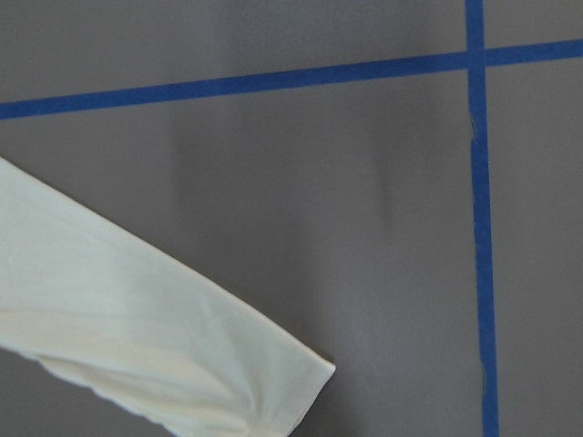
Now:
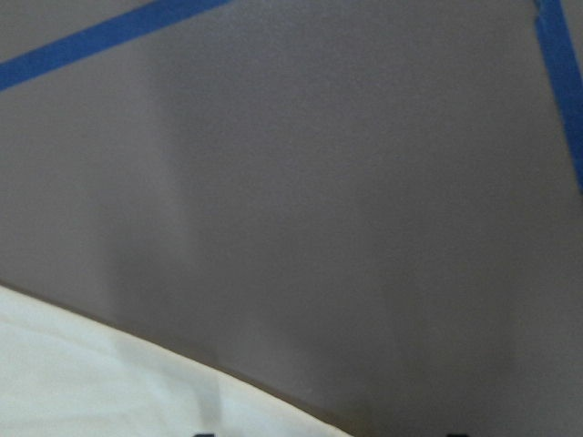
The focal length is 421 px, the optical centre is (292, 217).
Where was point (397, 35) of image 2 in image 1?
[397, 130]
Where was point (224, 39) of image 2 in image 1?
[296, 107]
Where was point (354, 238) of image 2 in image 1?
[347, 241]
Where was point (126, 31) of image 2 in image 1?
[236, 87]
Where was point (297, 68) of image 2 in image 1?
[335, 135]
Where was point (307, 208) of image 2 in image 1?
[323, 218]
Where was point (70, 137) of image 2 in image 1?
[185, 143]
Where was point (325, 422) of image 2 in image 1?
[306, 346]
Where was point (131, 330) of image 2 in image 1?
[198, 270]
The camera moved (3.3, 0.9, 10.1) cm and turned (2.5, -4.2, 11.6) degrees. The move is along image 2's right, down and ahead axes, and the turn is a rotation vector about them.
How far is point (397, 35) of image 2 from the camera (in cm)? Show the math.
Match in image 1: (397, 130)
Lens distortion: small
Without the rotation = (397, 130) rotated by (-2.5, 4.2, -11.6) degrees = (411, 125)
Shift in y = 125 − 35 = 90 px
Pixels from centre = 125 − 217 = -92 px
Depth = (focal length × move down − pixels from centre × move ahead) ÷ shift = (421 × 0.9 − (-92) × 10.1) ÷ 90 = (378.9 − (-929.2)) ÷ 90 = 1308.1 ÷ 90 = 14.5 cm
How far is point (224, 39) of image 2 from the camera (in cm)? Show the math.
Match in image 1: (296, 107)
Lens distortion: small
Without the rotation = (296, 107) rotated by (-2.5, 4.2, -11.6) degrees = (306, 124)
Shift in y = 124 − 39 = 85 px
Pixels from centre = 124 − 217 = -93 px
Depth = (focal length × move down − pixels from centre × move ahead) ÷ shift = (421 × 0.9 − (-93) × 10.1) ÷ 85 = (378.9 − (-939.3)) ÷ 85 = 1318.2 ÷ 85 = 15.5 cm
